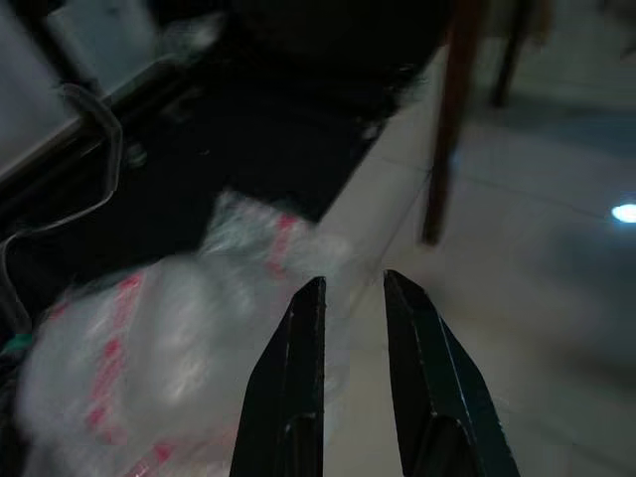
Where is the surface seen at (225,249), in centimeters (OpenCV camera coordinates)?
(-21.6, 2.9, 91.0)

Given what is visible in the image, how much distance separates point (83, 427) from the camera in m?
0.593

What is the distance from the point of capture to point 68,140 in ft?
3.588

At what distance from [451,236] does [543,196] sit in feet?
0.863

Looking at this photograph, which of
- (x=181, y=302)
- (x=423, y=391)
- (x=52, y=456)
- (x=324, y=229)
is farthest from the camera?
(x=324, y=229)

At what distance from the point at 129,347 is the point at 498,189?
89.8 centimetres

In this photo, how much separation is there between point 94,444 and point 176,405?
0.220m

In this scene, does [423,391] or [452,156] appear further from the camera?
[452,156]

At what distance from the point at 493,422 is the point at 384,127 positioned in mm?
1182

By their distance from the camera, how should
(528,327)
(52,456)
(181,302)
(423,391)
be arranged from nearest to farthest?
(423,391), (181,302), (52,456), (528,327)

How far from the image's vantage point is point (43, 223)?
102.4 cm

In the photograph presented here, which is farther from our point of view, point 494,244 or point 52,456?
point 494,244

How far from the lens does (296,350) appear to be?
3.08 inches

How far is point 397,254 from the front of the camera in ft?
3.114

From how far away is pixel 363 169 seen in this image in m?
1.108

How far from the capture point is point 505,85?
3.873ft

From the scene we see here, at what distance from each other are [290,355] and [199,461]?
2.423 ft

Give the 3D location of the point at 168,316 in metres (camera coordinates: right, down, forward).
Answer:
(-0.217, 0.113, 0.575)

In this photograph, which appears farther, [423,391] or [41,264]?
[41,264]

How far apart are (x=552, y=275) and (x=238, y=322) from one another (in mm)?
690

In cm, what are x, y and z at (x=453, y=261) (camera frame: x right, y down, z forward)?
(30.0, 5.7, 92.5)

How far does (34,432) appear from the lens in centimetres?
63.0

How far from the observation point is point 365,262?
94.5 cm
